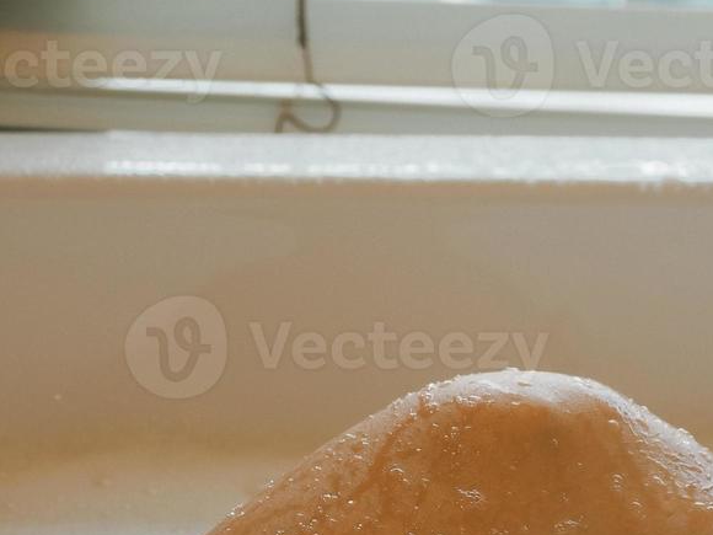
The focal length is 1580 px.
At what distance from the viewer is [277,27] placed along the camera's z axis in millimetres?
1580

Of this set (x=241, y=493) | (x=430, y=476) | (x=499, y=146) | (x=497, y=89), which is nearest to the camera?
(x=430, y=476)

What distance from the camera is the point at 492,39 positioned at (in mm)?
1576

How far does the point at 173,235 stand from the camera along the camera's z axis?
1.12m

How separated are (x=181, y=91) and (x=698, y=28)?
0.52 m

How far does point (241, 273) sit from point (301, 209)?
2.4 inches

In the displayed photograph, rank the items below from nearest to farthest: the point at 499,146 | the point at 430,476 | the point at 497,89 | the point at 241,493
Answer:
the point at 430,476 < the point at 241,493 < the point at 499,146 < the point at 497,89

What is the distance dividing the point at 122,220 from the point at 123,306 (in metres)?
0.06

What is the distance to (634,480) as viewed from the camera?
0.68 meters

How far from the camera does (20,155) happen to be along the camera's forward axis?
1.19m

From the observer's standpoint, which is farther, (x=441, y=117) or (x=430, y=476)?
(x=441, y=117)

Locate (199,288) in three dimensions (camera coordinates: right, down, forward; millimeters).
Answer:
(-109, 15, 1120)

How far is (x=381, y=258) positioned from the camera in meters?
1.13

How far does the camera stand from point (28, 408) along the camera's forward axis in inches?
44.7

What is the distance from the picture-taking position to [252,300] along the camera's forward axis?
1.13 meters

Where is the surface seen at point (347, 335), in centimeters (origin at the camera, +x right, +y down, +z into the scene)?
(-1, 5, 113)

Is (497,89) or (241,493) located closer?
(241,493)

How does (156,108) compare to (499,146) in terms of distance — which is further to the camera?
(156,108)

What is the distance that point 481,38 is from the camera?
1.58 metres

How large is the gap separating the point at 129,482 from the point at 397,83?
1.97 feet

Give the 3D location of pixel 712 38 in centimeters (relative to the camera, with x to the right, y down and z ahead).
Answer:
(35, -23, 157)

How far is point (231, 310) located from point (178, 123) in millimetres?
520

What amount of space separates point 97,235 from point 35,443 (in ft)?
0.51
